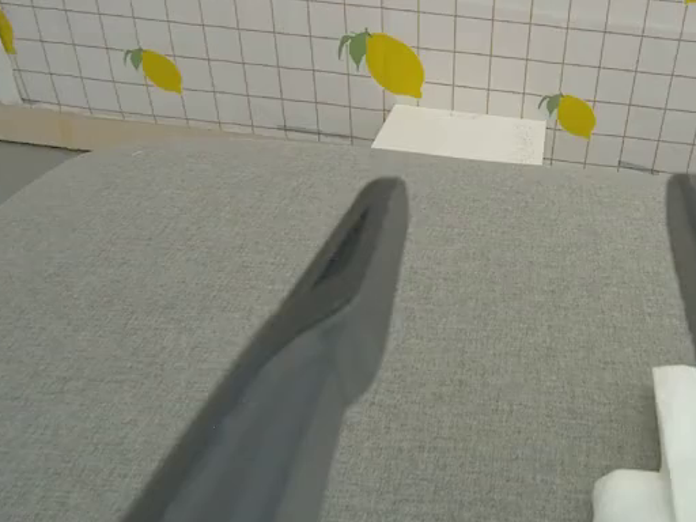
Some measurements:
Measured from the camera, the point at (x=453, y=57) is 891 millimetres away.
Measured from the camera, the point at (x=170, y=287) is 349 millimetres away.
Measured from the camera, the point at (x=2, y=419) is 295 millimetres away.
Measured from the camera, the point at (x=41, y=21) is 1038 millimetres away.
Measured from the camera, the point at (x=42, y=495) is 267 millimetres away.
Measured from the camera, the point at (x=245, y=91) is 1023 millimetres away.
